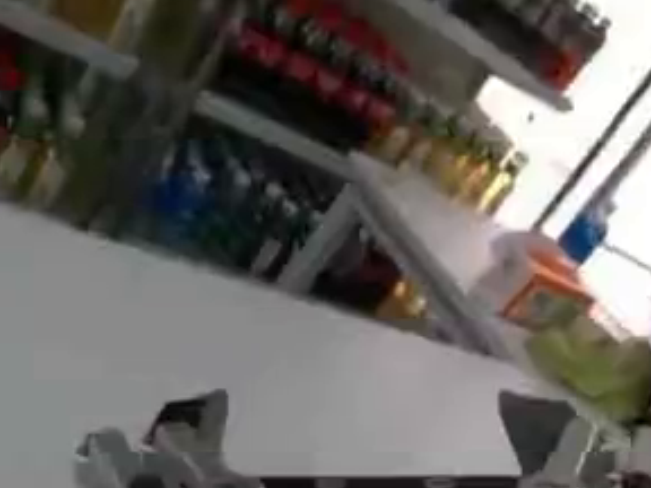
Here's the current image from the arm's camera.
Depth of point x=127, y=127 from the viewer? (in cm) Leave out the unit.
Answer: 124.6
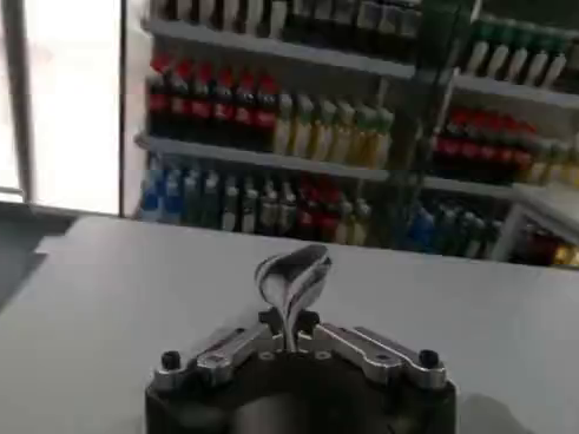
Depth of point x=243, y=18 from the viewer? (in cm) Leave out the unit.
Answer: 122.3
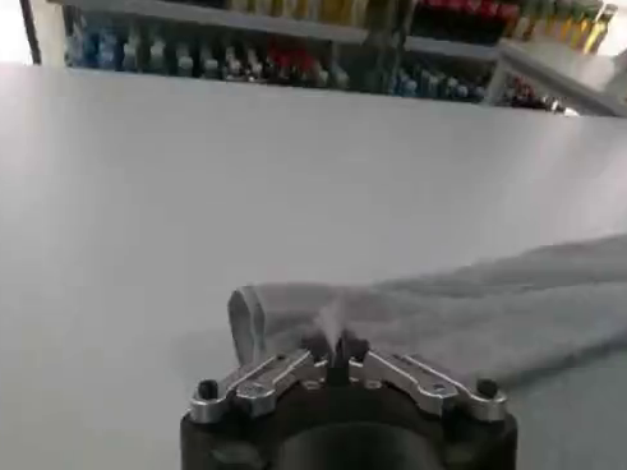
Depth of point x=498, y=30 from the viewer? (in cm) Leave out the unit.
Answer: 147.3
